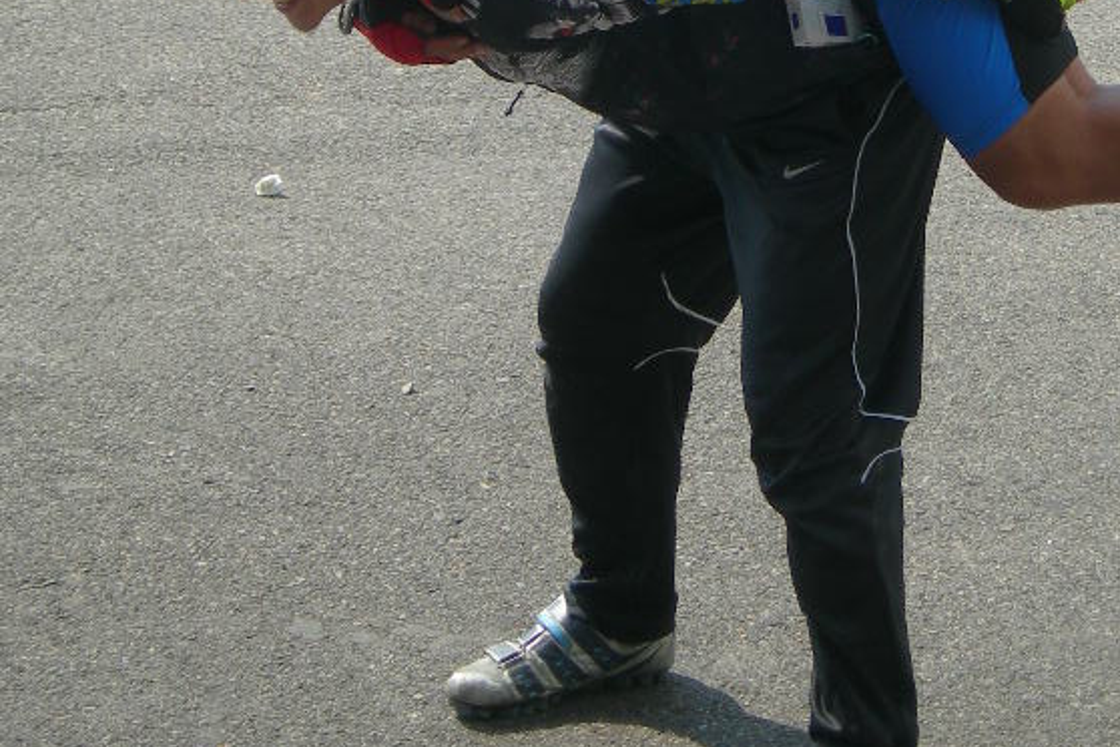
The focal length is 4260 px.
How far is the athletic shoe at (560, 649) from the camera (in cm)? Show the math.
Edge pixels: (446, 689), (671, 634)
Real size parallel to the image plane ~ 24.1 cm
Size in pixels = sqrt((671 - 446)**2 + (689 - 634)**2) = 232 px
Depth = focal length * real size / size in pixels = 4260 * 24.1 / 232 = 442.5 cm
